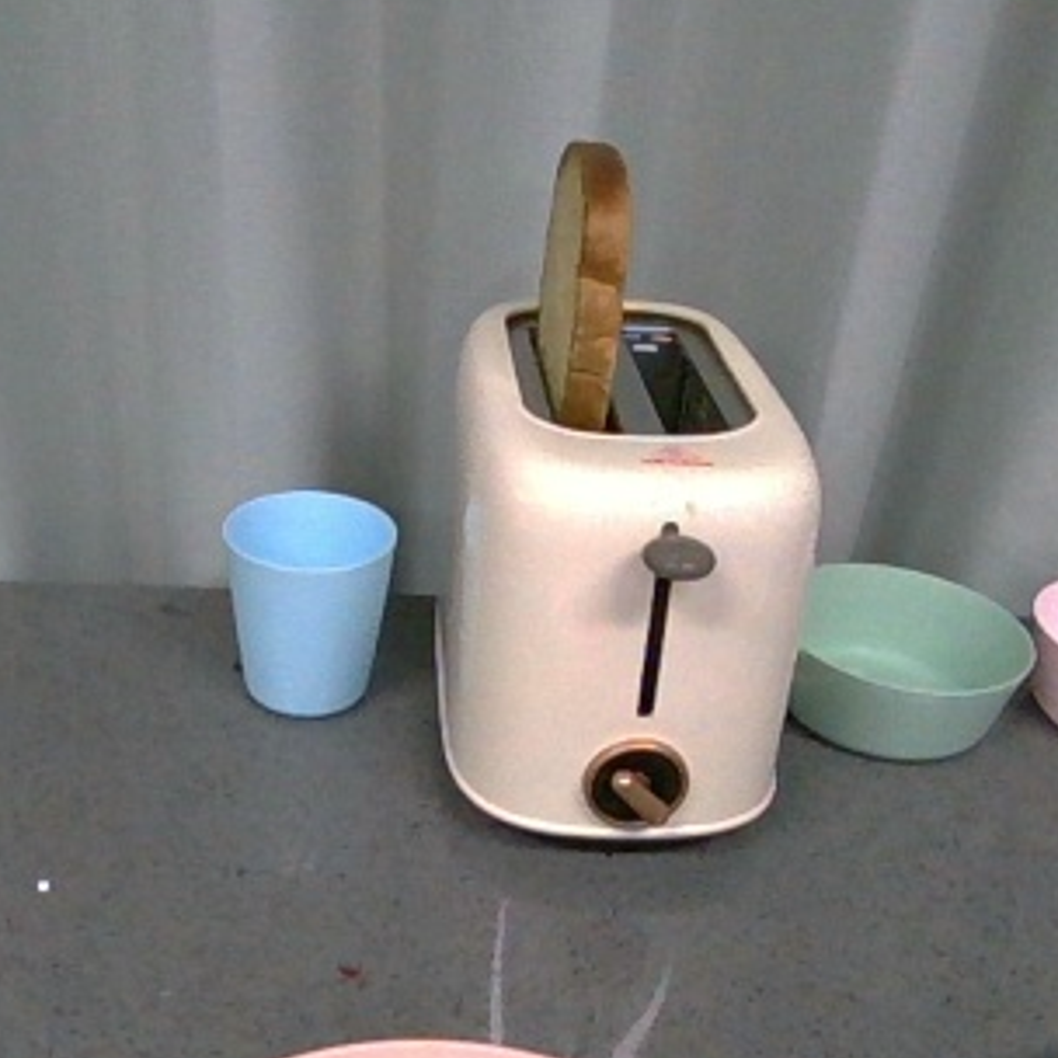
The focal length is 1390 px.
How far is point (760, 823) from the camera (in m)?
0.58
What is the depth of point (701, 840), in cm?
57.0
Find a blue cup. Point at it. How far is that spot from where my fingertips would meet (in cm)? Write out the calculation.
Where the fingertips would meet: at (496, 980), depth: about 10.2 cm
Blue cup: at (332, 624), depth: about 60.5 cm
Ahead = object depth - fingertip depth = 60.5 - 10.2 = 50.3 cm
Right of the fingertips: about -2.7 cm
Down from the fingertips: about -4.9 cm
Straight-line distance = sqrt(ahead^2 + right^2 + down^2) = sqrt(50.3^2 + (-2.7)^2 + (-4.9)^2) = 50.6 cm
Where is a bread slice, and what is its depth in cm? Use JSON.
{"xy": [589, 231], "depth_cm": 51.2}
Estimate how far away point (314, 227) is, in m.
0.66
